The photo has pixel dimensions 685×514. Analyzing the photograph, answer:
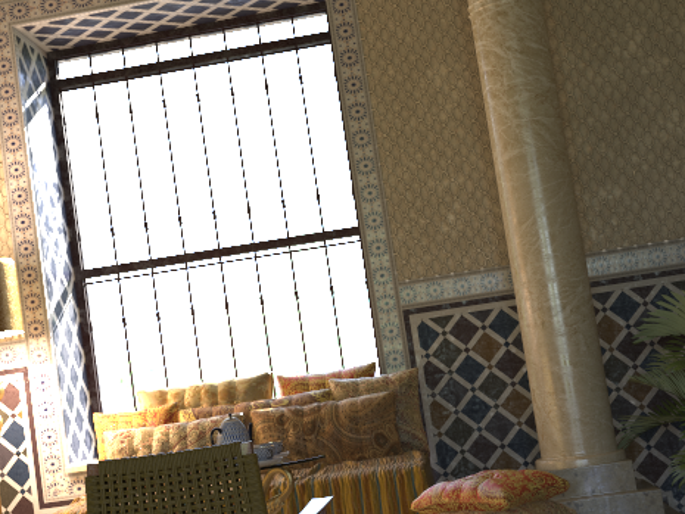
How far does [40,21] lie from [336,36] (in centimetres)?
266

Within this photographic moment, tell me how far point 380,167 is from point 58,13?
3198 millimetres

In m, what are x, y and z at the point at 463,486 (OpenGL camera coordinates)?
(0.79, -1.50, -8.57)

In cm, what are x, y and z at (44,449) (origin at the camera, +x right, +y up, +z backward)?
(-257, -167, -1115)

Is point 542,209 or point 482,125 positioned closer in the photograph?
point 542,209

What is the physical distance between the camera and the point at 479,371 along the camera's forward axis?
10.9 metres

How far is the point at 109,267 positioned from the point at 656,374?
5127 mm

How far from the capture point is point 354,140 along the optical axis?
36.5 ft

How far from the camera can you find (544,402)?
9972 mm

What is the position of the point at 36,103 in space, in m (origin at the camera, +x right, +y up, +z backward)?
(-2.82, 1.41, -11.89)

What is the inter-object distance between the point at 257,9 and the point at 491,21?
2.81 metres

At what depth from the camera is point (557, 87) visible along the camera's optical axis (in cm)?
1102

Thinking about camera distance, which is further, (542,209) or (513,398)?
(513,398)

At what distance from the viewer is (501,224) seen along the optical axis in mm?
10949

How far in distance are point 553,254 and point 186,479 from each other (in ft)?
19.3

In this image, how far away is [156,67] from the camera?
12353 mm

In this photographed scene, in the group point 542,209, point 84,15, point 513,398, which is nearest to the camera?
point 542,209

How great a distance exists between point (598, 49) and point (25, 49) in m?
5.10

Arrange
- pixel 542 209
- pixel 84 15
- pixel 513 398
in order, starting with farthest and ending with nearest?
pixel 84 15, pixel 513 398, pixel 542 209

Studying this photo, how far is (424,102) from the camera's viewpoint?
1111cm

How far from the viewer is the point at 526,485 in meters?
8.56

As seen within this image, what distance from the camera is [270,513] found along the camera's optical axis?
7.58 m
